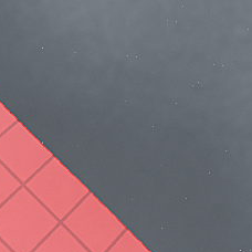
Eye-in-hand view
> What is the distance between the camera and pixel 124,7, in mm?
1695 millimeters
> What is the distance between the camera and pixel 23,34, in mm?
1498 millimeters
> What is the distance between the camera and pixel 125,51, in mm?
1619 millimeters
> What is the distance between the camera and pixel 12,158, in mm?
394 millimeters
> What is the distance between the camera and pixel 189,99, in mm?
1635 millimeters
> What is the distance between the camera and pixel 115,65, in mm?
1581 millimeters
